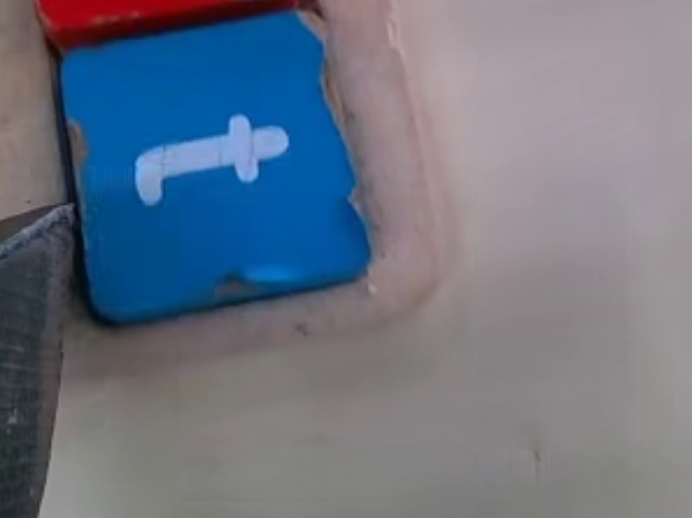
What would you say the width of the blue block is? roughly 1.1 inches
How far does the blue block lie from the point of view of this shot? roughly 4.0 inches
